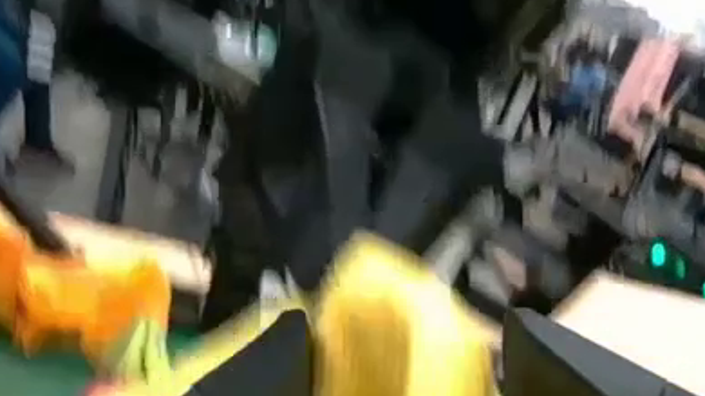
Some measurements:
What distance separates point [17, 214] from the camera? Roughly 55.3 cm.
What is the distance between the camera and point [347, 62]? I'd say 17.4 cm.
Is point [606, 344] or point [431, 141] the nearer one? Point [431, 141] is nearer the lens.
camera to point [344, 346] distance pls I'd estimate 10.1 cm.
